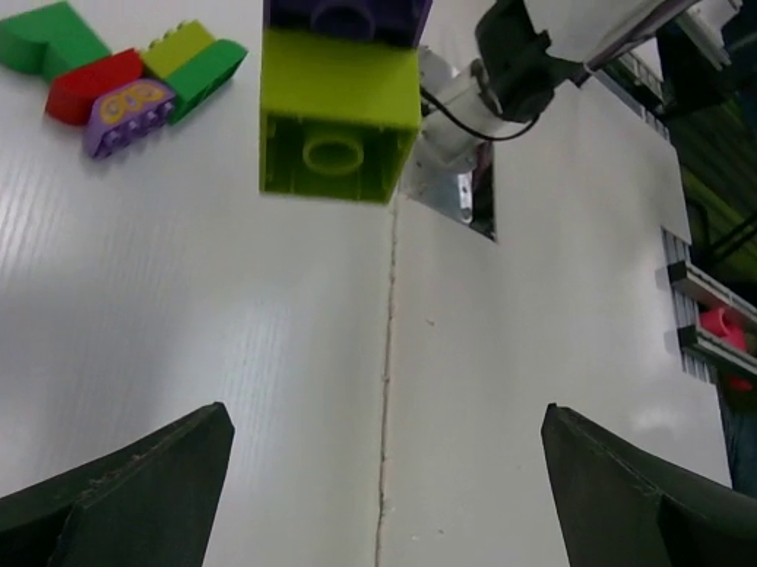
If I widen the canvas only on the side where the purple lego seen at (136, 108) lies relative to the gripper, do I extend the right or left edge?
left

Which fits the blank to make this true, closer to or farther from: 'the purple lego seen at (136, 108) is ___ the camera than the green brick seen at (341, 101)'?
farther from

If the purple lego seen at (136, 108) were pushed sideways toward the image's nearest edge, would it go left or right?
left

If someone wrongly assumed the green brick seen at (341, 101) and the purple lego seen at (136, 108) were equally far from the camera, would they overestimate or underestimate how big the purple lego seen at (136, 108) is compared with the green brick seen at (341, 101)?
underestimate

